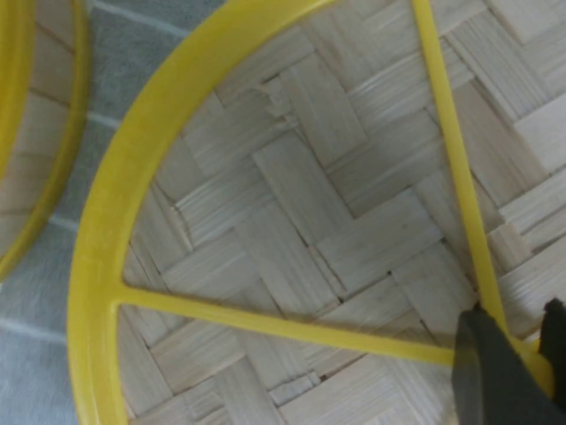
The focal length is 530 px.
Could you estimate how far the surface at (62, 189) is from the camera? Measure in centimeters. About 22 cm.
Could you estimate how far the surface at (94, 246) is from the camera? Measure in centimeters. About 16 cm.
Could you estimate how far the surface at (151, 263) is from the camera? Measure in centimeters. About 15 cm.
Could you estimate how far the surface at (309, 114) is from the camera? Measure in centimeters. About 15 cm.
